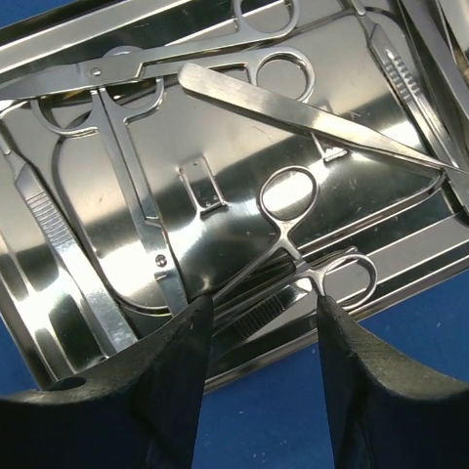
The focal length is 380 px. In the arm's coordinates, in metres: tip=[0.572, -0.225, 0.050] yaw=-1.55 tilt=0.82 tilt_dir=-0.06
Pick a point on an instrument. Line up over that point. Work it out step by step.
Instrument: at (316, 273)
Where the gripper would land: (263, 291)
Gap right in the picture ≈ 0.024 m
Gap up in the picture ≈ 0.008 m
Picture right, in the arm's axes = (cos(yaw), sin(yaw)) = (cos(-1.55), sin(-1.55)) = (0.021, -1.000)
Picture up, in the arm's axes = (-sin(yaw), cos(yaw)) = (1.000, 0.021)
Move = gap right · picture right + gap up · picture up = 0.024 · (0.021, -1.000) + 0.008 · (1.000, 0.021) = (0.009, -0.024) m
Target = tip + move = (0.572, -0.225) + (0.009, -0.024) = (0.581, -0.249) m
Length of the move = √(0.009² + (-0.024)²) = 0.026 m
Lined up before moving (within 0.02 m)? 0.026 ≥ 0.02, so no
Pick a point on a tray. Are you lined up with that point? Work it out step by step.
Tray: at (403, 217)
Where the gripper would land: (263, 291)
Gap right in the picture ≈ 0.065 m
Gap up in the picture ≈ 0.034 m
Picture right, in the arm's axes = (cos(yaw), sin(yaw)) = (cos(-1.55), sin(-1.55)) = (0.021, -1.000)
Picture up, in the arm's axes = (-sin(yaw), cos(yaw)) = (1.000, 0.021)
Move = gap right · picture right + gap up · picture up = 0.065 · (0.021, -1.000) + 0.034 · (1.000, 0.021) = (0.035, -0.064) m
Target = tip + move = (0.572, -0.225) + (0.035, -0.064) = (0.607, -0.289) m
Length of the move = √(0.035² + (-0.064)²) = 0.073 m
Lined up (within 0.02 m)? 0.073 ≥ 0.02, so no
